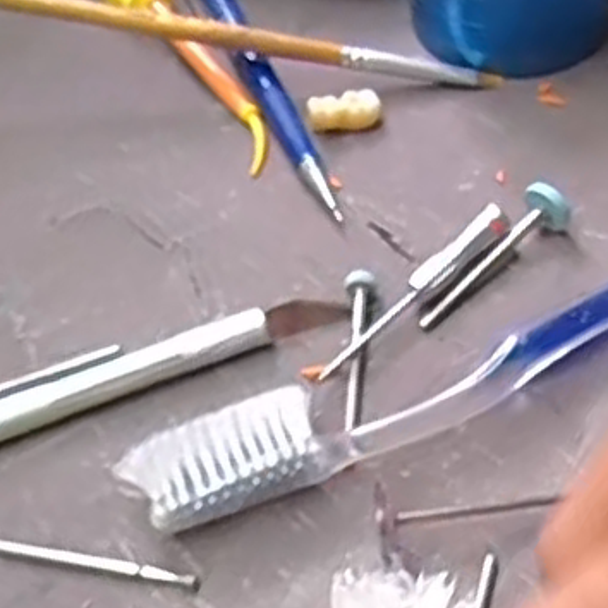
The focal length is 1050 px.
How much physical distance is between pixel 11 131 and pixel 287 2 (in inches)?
3.49

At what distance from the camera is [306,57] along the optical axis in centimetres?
28.7

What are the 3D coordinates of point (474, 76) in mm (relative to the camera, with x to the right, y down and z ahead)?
(47, -63, 285)

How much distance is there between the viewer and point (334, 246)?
0.846 ft

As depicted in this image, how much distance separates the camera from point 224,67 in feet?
0.966

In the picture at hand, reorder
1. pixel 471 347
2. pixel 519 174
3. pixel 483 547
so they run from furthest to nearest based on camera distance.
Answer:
pixel 519 174 > pixel 471 347 > pixel 483 547

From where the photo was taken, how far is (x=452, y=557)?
0.206 metres

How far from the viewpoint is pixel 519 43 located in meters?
0.284

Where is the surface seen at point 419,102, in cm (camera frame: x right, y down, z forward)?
(3.2, -5.5, 28.4)

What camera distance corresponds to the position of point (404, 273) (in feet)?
0.821

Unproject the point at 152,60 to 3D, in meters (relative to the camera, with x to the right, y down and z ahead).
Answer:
(-0.043, -0.070, 0.309)

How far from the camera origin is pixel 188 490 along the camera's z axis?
0.211 meters

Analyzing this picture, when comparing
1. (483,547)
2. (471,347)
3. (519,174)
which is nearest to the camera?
(483,547)

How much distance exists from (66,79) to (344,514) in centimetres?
16.2

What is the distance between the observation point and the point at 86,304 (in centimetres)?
25.6

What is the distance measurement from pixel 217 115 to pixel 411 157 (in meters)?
0.056

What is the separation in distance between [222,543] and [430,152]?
0.383ft

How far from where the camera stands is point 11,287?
26.3cm

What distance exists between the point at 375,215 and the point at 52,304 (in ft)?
0.260

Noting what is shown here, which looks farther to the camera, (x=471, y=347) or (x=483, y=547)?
(x=471, y=347)

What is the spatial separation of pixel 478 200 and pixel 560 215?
24 mm

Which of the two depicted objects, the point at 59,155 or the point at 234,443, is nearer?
the point at 234,443

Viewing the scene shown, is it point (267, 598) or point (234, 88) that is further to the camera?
point (234, 88)
